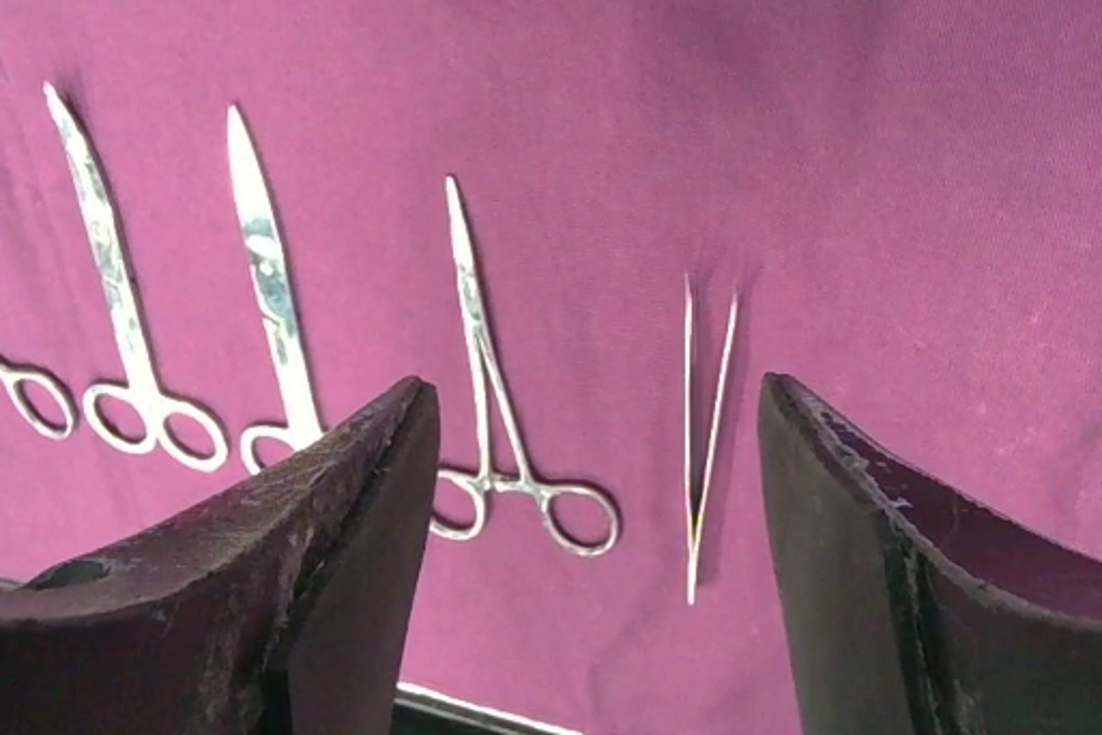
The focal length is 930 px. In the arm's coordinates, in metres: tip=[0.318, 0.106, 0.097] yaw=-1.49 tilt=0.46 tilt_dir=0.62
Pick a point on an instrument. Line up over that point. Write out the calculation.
Instrument: at (484, 482)
Spot straight below the gripper: (686, 200)
Gap right in the picture ≈ -0.059 m
Gap up in the picture ≈ -0.102 m
Picture right, in the arm's axes = (cos(yaw), sin(yaw)) = (cos(-1.49), sin(-1.49)) = (0.081, -0.997)
Picture up, in the arm's axes = (-sin(yaw), cos(yaw)) = (0.997, 0.081)
Move = gap right × picture right + gap up × picture up = -0.059 × (0.081, -0.997) + (-0.102) × (0.997, 0.081) = (-0.106, 0.051) m
New position = tip + move = (0.318, 0.106) + (-0.106, 0.051) = (0.212, 0.157) m
Distance to move = √((-0.106)² + 0.051²) = 0.118 m
Lined up before the move (within 0.02 m)? 0.118 ≥ 0.02, so no
